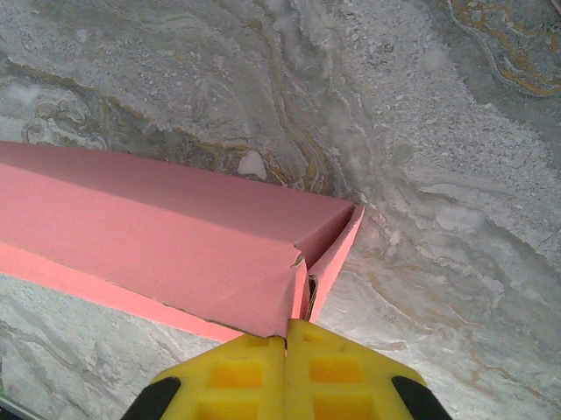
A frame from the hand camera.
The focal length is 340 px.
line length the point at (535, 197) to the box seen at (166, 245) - 0.19 m
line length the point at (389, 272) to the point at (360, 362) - 0.15 m
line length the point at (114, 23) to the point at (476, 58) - 0.25 m
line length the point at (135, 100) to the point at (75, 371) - 0.26 m
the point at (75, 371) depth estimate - 0.32 m
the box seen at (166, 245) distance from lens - 0.11 m
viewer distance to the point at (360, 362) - 0.07 m
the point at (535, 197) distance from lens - 0.18 m
